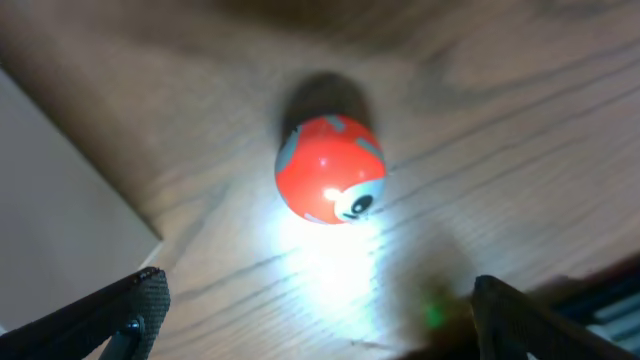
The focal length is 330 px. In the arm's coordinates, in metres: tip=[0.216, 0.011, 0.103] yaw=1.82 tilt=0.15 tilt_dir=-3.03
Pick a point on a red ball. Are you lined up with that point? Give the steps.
Red ball: at (330, 167)
Going straight down, the gripper lands at: (314, 209)
Offset right in the image ≈ 0.007 m
Offset up in the image ≈ 0.022 m
Image right, in the arm's axes = (cos(yaw), sin(yaw)) = (cos(1.82), sin(1.82)) = (-0.247, 0.969)
Image up, in the arm's axes = (-sin(yaw), cos(yaw)) = (-0.969, -0.247)
Move = offset right × image right + offset up × image up = 0.007 × (-0.247, 0.969) + 0.022 × (-0.969, -0.247) = (-0.023, 0.001) m
Target = tip + move = (0.216, 0.011) + (-0.023, 0.001) = (0.193, 0.012) m
Length of the move = √((-0.023)² + 0.001²) = 0.023 m
Lined up (within 0.02 m)? 0.023 ≥ 0.02, so no
